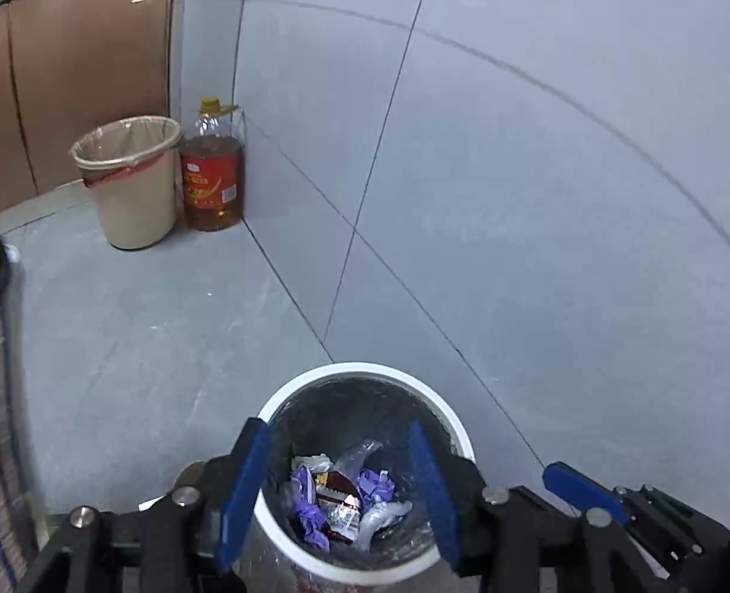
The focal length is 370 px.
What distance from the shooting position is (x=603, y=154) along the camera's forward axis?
0.734 feet

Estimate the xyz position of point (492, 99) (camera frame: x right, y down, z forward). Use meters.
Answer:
(0.120, -0.185, 0.289)

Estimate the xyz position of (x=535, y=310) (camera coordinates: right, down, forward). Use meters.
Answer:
(0.164, 0.010, 0.324)

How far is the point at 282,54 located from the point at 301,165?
0.752 feet

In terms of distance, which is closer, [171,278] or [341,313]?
[341,313]

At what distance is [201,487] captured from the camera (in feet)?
0.254

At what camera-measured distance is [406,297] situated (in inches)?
19.26

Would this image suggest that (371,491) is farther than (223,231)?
No

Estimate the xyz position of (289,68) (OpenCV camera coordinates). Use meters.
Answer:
(-0.127, -0.416, 0.554)

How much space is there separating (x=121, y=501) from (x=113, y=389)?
0.223m

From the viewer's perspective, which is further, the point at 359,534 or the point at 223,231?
the point at 223,231

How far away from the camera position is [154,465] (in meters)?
0.496

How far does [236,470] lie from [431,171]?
14.52 inches

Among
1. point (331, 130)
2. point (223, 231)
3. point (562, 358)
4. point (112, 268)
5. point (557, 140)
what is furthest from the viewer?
point (223, 231)

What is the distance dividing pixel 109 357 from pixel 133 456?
22.3cm

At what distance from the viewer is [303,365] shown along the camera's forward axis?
0.716 metres

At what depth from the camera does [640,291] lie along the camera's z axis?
0.228m

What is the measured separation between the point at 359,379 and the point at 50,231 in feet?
3.372

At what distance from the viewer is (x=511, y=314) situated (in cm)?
35.0

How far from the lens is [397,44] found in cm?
35.2

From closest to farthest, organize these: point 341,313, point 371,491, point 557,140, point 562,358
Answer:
point 557,140 < point 562,358 < point 371,491 < point 341,313

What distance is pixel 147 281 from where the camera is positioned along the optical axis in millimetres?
752

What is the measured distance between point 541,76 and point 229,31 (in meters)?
0.776
